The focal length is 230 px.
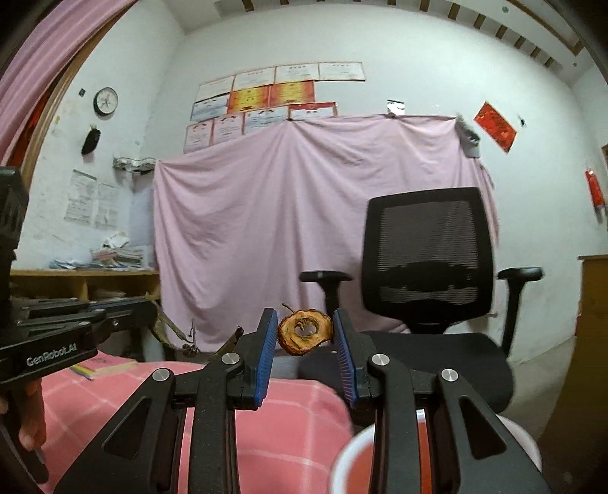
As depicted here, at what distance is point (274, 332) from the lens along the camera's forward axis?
10.9 centimetres

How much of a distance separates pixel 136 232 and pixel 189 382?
153.2 centimetres

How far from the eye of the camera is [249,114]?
1181 millimetres

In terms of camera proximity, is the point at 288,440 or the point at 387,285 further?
the point at 387,285

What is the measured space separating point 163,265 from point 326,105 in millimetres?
1260

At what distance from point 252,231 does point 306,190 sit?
1.073 ft

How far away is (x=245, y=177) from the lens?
112.8 cm

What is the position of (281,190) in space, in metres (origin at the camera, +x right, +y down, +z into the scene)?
(-0.100, -0.307, 1.106)

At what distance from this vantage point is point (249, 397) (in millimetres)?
64

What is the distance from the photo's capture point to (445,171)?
3.309 ft

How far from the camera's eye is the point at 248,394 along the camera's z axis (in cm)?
6.5

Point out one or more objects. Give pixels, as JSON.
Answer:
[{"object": "clock", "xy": [105, 101]}, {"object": "dried fruit ring", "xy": [304, 333]}]

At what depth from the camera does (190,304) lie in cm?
109.1

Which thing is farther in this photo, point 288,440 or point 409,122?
point 409,122

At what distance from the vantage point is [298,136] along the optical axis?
3.665 ft

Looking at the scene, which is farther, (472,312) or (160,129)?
(160,129)

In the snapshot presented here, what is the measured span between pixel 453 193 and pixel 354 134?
637 mm

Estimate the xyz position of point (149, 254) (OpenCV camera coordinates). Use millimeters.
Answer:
(-849, 1, 1106)
